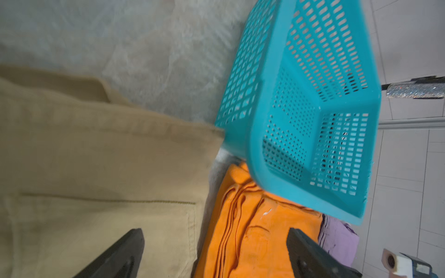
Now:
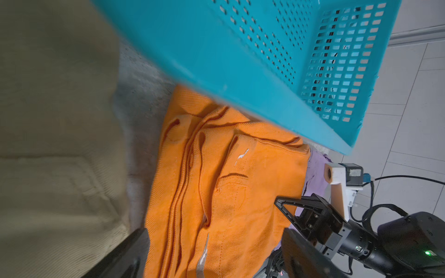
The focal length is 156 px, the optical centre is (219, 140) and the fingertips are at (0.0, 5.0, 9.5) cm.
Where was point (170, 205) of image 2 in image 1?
[220, 243]
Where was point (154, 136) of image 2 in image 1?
[213, 194]
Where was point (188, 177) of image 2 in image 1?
[232, 225]
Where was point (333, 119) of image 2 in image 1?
[342, 192]
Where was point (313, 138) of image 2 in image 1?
[322, 211]
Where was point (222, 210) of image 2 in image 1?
[248, 256]
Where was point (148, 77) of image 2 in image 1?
[216, 160]
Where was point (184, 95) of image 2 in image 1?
[235, 172]
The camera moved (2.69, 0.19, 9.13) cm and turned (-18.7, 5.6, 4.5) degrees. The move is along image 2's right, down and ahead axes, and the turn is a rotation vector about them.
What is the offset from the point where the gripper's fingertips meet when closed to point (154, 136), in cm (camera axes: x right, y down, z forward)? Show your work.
Same point in image 1: (213, 194)
Lens distortion: small
Without the rotation = (213, 194) rotated by (18.7, -5.6, -4.5) degrees = (200, 142)
Shift in x = 200 − 154 = 46 px
Pixels from centre = 200 − 219 = -19 px
Depth = (focal length × move right − pixels from centre × move ahead) / shift = (156 × 2.69 − (-19) × 9.13) / 46 = (419.64 − (-173.47)) / 46 = 593.11 / 46 = 12.9 cm
Right of the camera = (x − centre x) × depth / focal length = (154 − 219) × 12.9 / 156 = -5.4 cm
Down from the camera = (y − centre y) × depth / focal length = (136 − 140) × 12.9 / 156 = -0.3 cm
Offset = (right, down, depth) − fingertips = (-5.4, -0.3, 12.9) − (0.0, 5.0, 9.5) = (-5.4, -5.3, 3.4) cm
Between the fingers? no
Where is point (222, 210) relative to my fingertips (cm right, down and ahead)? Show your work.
Same point in image 1: (248, 256)
Lens distortion: small, but non-square pixels can throw off triangulation
Depth by eye ≈ 19.5 cm
Right of the camera ≈ 0.4 cm
Down from the camera ≈ 8.2 cm
Offset = (right, down, depth) − fingertips = (0.4, 8.2, 19.5) − (0.0, 5.0, 9.5) = (0.4, 3.2, 10.0) cm
Between the fingers? no
